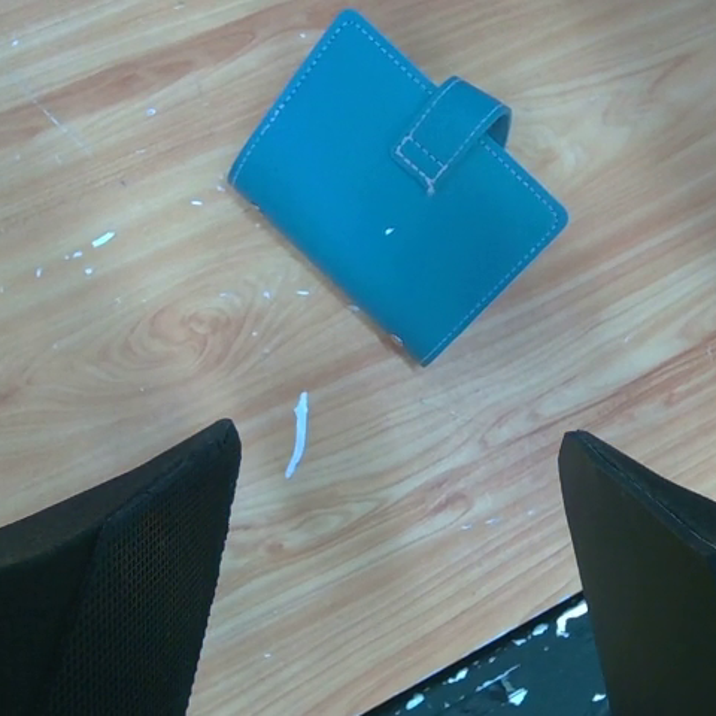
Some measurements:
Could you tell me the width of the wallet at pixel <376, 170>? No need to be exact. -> About 10 centimeters.
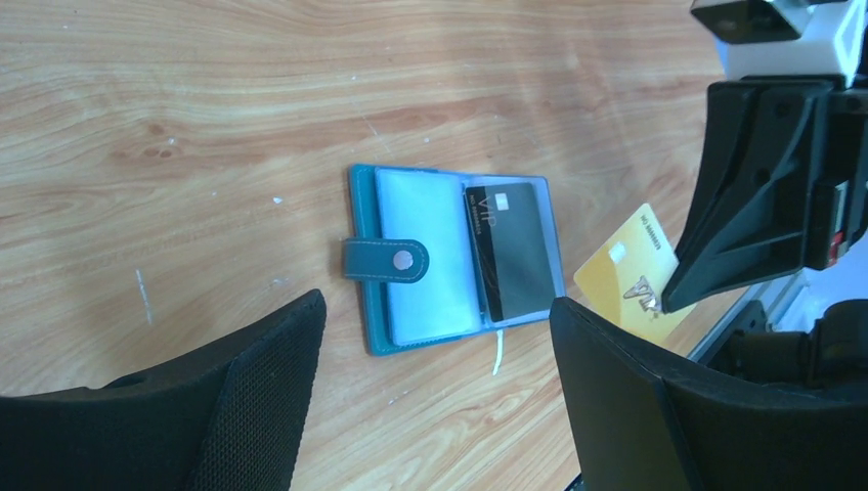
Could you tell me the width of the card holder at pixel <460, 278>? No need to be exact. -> About 10 centimeters.
